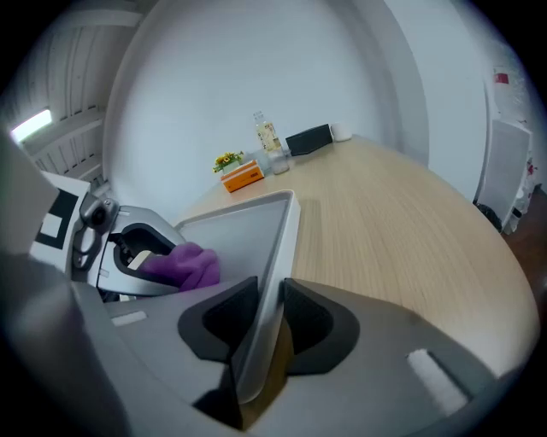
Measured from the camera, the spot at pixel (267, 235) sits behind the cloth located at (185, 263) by 2.0 inches.
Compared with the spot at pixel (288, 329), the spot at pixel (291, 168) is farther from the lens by 13.7 inches.
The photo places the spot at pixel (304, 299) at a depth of 2.9 inches.
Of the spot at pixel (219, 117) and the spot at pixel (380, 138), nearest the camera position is the spot at pixel (380, 138).
